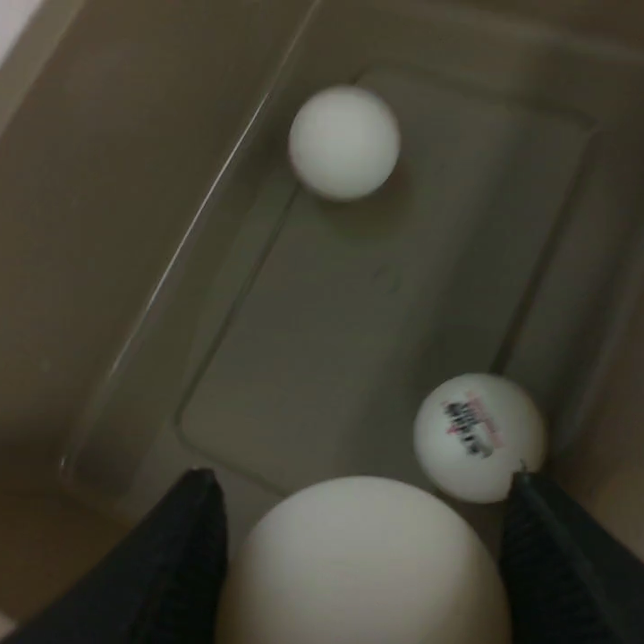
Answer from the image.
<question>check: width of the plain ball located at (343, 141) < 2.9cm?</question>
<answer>No.</answer>
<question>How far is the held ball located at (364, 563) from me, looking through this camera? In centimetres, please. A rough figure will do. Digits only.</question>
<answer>11</answer>
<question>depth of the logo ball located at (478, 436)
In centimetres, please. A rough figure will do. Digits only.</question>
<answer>26</answer>
